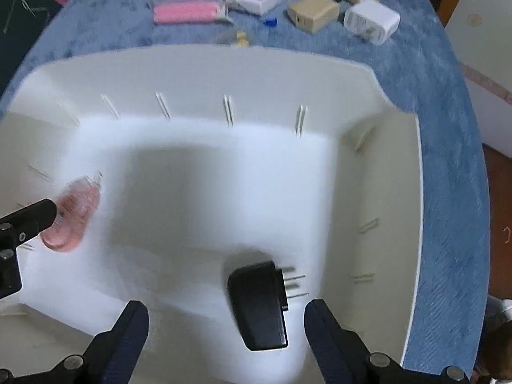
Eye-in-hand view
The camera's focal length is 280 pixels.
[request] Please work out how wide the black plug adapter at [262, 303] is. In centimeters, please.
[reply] Around 3.7 centimeters across.
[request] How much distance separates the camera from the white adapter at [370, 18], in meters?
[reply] Estimated at 0.213 meters.
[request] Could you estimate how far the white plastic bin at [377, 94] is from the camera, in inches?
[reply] Around 5.6 inches.
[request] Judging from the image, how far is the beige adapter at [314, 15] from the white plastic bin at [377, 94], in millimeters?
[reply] Around 160 millimeters.
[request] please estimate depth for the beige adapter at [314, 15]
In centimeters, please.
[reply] Around 22.1 centimeters.
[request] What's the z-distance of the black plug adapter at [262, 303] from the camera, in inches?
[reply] I'd say 6.8 inches.
